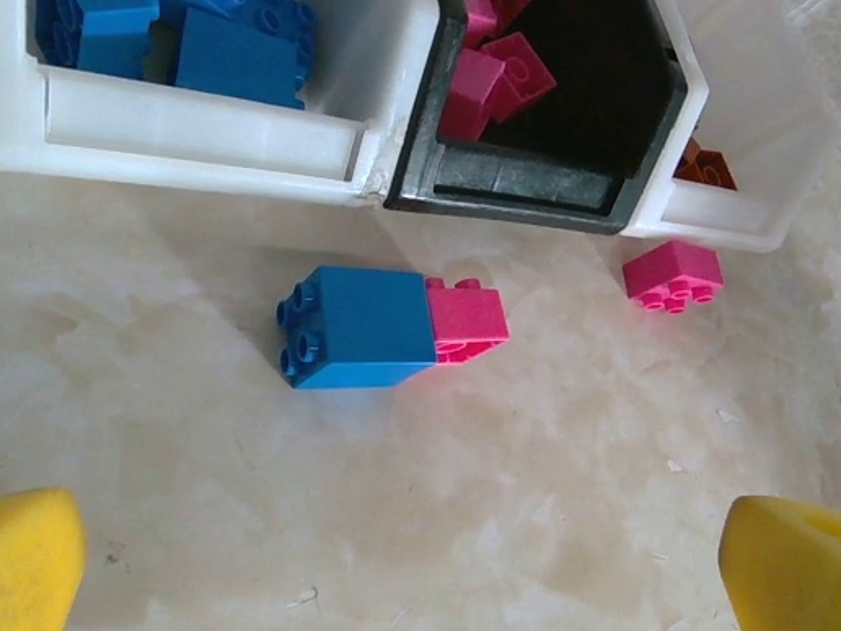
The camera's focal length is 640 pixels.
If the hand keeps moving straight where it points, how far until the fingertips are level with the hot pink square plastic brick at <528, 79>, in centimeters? 25
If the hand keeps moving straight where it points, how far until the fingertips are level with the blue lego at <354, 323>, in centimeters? 10
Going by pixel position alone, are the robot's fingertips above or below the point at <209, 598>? above
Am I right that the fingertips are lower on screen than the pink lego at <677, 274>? yes
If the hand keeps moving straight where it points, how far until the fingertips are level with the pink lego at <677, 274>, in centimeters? 20
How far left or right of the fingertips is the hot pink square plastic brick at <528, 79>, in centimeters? right: 6
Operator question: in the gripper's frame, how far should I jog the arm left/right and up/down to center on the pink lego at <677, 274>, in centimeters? right: 13 / down: 5
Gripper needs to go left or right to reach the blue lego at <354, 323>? left
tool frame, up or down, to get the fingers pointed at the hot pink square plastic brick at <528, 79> up
